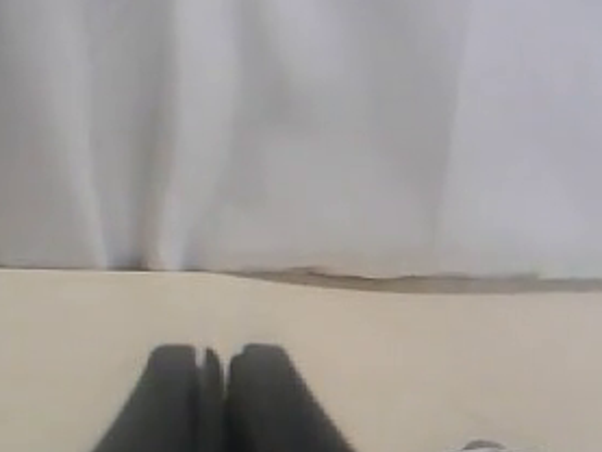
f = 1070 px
- How much distance separates the camera from the surface at x=105, y=287? I need it in cm. Round it. Reply in plain English.
- Looks like 69 cm.
- how far away is the surface at x=264, y=248 from the camera in this shot
I need it in cm. Round it. Reply in plain English.
- Depth: 71 cm.
- What distance separates the surface at x=377, y=14 from the camera? I need it in cm. Round it. Reply in plain English.
- It's roughly 65 cm from the lens.
- How far off is the surface at x=414, y=57 from whoever took this picture? I need it in cm. Round it. Reply in plain English.
- Around 66 cm.
- Quick one: depth of the surface at x=431, y=170? I need it in cm. Round it. Reply in plain English.
- The surface at x=431, y=170 sits about 69 cm away.
- Need depth of the surface at x=329, y=324 from the camera. I need it in cm. Round it. Reply in plain English.
- Roughly 66 cm from the viewpoint.
- Checking: how far is the surface at x=364, y=359 from my camera right now? I need it in cm. Round it. Reply in plain English.
- The depth is 63 cm.
- what is distance between the surface at x=264, y=248 and the surface at x=431, y=170
I need it in cm. Round it. Reply in plain English.
- My estimate is 12 cm.
